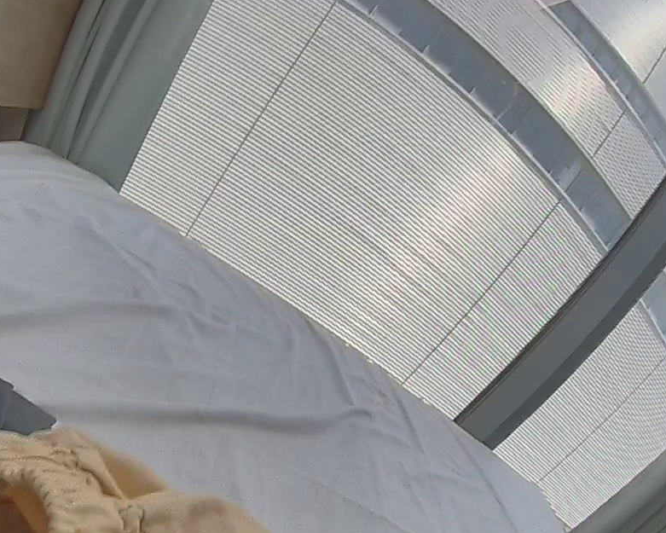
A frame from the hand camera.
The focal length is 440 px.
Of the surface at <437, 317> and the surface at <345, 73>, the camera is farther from the surface at <437, 317>.
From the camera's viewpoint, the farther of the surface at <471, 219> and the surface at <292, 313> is the surface at <471, 219>.
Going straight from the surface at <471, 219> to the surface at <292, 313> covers 0.62 meters.
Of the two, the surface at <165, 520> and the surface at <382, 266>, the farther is the surface at <382, 266>.
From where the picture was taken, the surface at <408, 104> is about 1.23 meters away.
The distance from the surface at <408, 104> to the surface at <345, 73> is 0.18 meters.
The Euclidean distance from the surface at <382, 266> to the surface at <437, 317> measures 0.25 meters.
